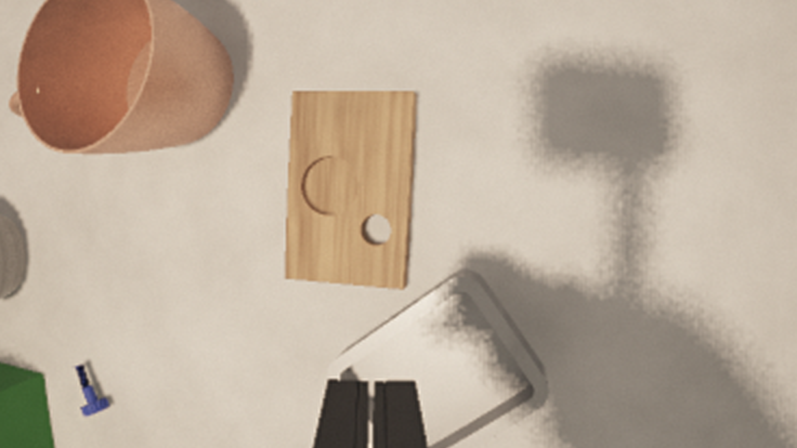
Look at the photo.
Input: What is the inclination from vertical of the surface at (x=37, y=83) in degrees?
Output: 2
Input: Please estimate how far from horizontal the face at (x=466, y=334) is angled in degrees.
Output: 0
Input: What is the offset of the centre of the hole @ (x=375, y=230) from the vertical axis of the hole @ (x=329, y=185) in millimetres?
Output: 31
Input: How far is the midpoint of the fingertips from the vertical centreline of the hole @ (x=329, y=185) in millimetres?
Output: 73
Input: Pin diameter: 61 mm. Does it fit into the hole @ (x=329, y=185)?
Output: Nope.
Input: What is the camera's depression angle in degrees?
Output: 79
